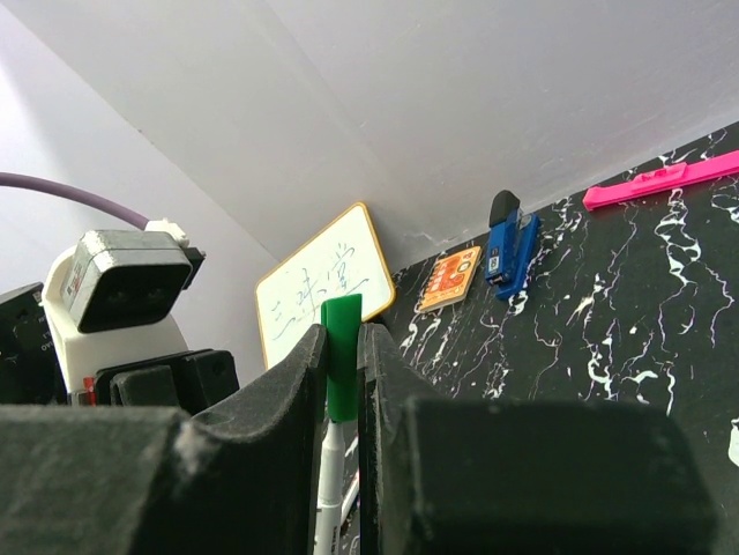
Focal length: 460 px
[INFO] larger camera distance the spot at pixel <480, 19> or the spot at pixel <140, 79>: The spot at pixel <140, 79>
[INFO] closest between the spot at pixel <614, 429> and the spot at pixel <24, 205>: The spot at pixel <614, 429>
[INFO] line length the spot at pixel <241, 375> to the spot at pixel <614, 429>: 91 centimeters
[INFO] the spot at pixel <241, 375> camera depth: 89 centimeters
